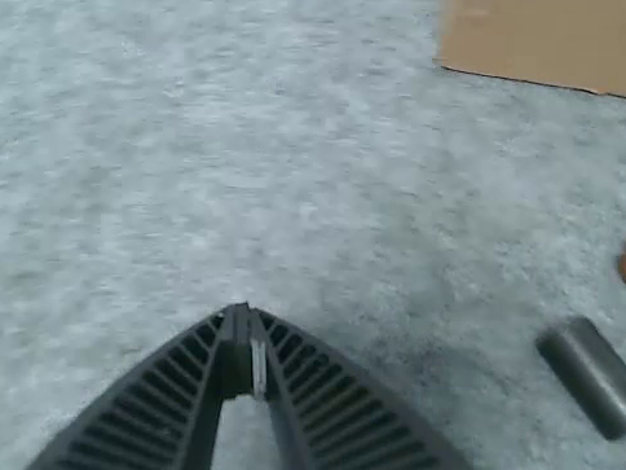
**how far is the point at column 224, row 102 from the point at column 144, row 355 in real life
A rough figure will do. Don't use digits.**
one hundred seven millimetres

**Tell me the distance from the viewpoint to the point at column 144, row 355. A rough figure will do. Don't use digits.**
one hundred eighty-one millimetres

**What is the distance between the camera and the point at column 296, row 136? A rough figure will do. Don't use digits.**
two hundred twenty-nine millimetres

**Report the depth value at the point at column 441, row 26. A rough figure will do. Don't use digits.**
two hundred fifty-three millimetres

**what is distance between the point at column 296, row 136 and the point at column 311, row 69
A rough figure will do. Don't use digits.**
thirty-seven millimetres

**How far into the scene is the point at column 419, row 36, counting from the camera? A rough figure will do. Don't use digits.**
two hundred sixty-three millimetres

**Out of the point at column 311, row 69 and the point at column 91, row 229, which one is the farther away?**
the point at column 311, row 69

